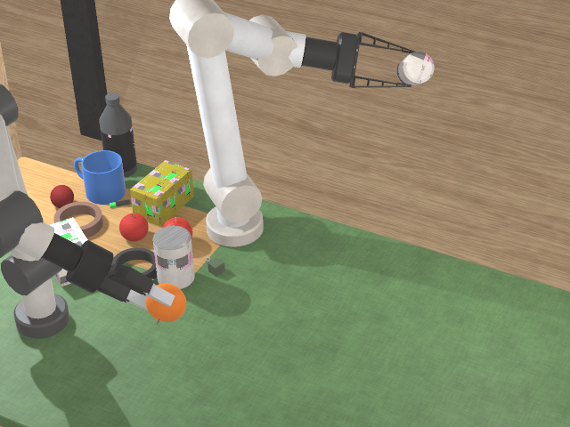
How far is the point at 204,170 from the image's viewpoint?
4.22 metres

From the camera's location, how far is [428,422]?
214.9 centimetres

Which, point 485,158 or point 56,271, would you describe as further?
point 485,158

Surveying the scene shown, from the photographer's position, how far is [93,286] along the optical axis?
2.01 meters

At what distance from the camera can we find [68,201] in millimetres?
2643

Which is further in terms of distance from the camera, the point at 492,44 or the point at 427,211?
the point at 492,44

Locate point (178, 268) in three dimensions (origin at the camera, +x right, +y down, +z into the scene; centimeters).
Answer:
(-20.7, 10.6, 240.8)

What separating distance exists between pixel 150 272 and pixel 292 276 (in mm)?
283

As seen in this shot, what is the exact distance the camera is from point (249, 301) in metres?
2.41

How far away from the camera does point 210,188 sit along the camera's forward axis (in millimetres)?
2518

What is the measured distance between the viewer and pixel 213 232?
2.54 m

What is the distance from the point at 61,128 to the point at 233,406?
2.46 meters

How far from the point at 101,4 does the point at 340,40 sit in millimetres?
2880

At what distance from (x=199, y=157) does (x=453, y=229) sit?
934 mm

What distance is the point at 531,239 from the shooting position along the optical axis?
3873 mm

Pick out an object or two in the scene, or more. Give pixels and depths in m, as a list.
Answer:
- box [162,192]: 2.582 m
- mug [101,176]: 2.631 m

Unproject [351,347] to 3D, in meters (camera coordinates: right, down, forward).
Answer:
(0.123, 0.249, 2.302)
